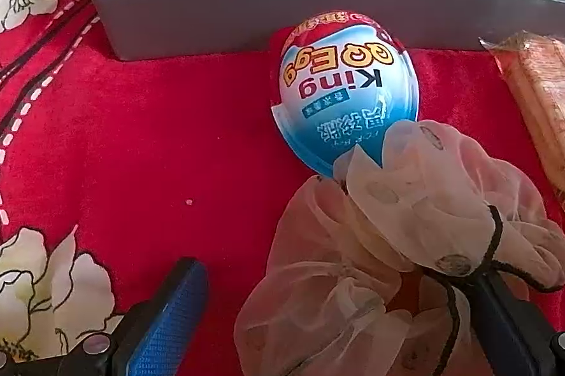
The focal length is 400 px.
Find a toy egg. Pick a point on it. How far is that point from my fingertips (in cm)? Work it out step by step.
Where the fingertips would meet: pixel (337, 259), depth ≈ 13.1 cm
Toy egg: pixel (345, 78), depth ≈ 11.7 cm
Ahead = object depth − fingertip depth = 11.7 − 13.1 = -1.4 cm
Right of the fingertips ≈ 0.2 cm
Down from the fingertips ≈ -5.9 cm
Straight-line distance = √(ahead² + right² + down²) = √((-1.4)² + 0.2² + (-5.9)²) = 6.1 cm
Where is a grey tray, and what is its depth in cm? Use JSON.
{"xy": [228, 15], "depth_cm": 15.3}
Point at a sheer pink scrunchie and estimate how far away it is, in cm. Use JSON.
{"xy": [338, 360], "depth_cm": 8.1}
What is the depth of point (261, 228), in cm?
12.5
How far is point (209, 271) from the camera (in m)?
0.115
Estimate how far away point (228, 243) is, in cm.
12.1
